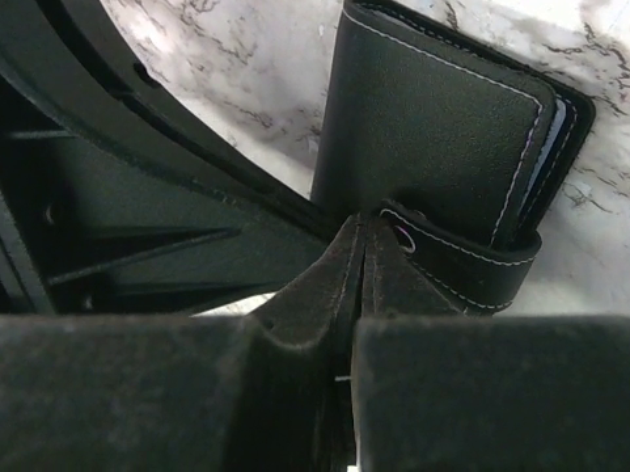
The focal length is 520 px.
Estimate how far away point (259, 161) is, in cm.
22.4
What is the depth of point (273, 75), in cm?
20.1
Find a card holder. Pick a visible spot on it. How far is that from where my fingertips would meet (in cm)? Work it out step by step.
Where the fingertips would meet: at (371, 228), depth ≈ 14.9 cm
Card holder: at (453, 140), depth ≈ 13.1 cm
Forward = object depth - fingertip depth = 13.1 - 14.9 = -1.8 cm
Right of the fingertips ≈ 2.2 cm
Down from the fingertips ≈ -2.5 cm
Distance = √(forward² + right² + down²) = √((-1.8)² + 2.2² + (-2.5)²) = 3.8 cm
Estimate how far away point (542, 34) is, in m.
0.131
